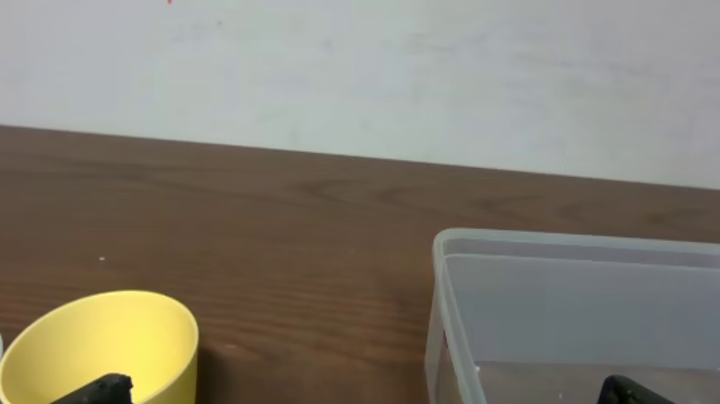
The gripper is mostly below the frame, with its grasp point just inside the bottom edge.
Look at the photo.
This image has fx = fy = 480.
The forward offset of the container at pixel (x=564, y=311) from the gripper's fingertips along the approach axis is 18.6 centimetres.
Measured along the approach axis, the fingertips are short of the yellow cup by 12.1 centimetres.
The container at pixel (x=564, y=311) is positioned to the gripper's right.
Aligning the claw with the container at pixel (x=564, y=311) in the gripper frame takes 13.3 centimetres right and 11.1 centimetres down.
